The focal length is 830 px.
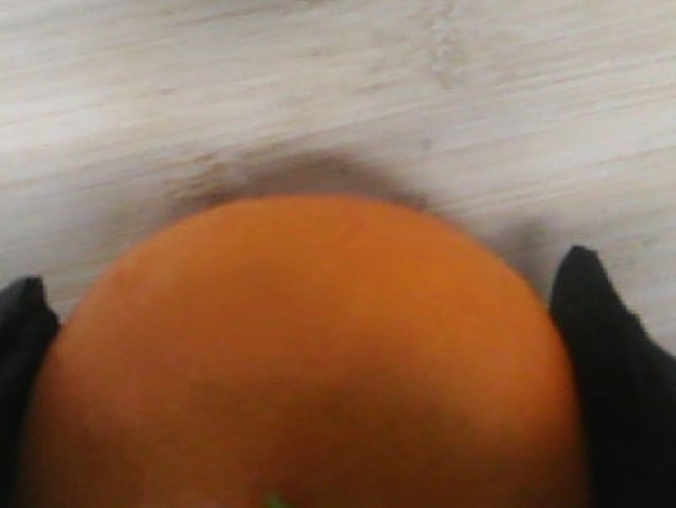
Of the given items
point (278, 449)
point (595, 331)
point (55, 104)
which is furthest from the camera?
point (55, 104)

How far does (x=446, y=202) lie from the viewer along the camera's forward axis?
0.143 m

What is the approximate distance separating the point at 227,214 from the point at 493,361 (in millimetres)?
37

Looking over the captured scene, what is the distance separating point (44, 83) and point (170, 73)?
0.021 meters

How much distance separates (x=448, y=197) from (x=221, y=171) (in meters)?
0.039

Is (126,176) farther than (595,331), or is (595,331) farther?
(126,176)

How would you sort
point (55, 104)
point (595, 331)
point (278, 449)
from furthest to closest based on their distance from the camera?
point (55, 104) > point (595, 331) > point (278, 449)

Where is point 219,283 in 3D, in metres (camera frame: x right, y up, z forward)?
(-0.013, -0.003, 0.094)

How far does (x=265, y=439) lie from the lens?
8.5 centimetres

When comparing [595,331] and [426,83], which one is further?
[426,83]

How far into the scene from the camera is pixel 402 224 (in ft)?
0.344

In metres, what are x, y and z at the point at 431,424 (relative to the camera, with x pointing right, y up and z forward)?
(0.009, -0.017, 0.087)

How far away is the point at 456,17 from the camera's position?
140mm

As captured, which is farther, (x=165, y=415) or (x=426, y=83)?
(x=426, y=83)

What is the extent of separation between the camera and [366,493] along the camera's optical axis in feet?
0.276

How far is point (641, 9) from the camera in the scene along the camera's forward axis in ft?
0.464

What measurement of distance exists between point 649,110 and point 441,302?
0.071 m

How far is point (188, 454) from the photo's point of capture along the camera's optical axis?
3.33 inches

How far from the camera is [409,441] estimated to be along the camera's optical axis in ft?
0.282

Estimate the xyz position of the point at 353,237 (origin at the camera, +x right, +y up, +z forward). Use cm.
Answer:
(0.2, 0.2, 9.9)

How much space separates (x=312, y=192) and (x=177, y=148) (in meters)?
0.024

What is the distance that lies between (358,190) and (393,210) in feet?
0.110

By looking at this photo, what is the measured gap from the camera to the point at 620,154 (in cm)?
14.4
